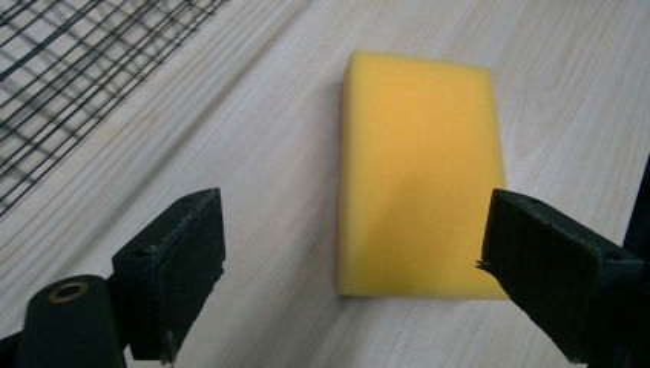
Taking its longest dimension, the yellow rectangular foam sponge near (423, 169) measures about 0.108 m.
A grasp on the yellow rectangular foam sponge near (423, 169) requires a jaw opening of about 0.073 m.
The yellow rectangular foam sponge near (423, 169) has a depth from the camera of 0.143 m.
